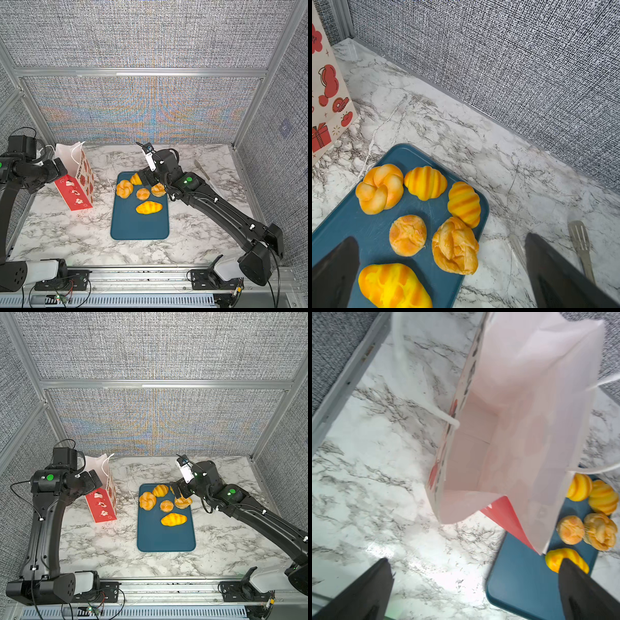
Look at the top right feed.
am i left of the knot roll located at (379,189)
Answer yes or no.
no
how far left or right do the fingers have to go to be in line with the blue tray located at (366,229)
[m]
left: 0.147 meters
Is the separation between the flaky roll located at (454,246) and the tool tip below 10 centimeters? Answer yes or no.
no
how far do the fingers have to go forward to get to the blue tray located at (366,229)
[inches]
6.7 inches
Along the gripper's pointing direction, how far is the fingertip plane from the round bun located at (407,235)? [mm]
147 millimeters
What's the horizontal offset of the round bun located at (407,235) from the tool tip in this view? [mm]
left: 62 millimeters
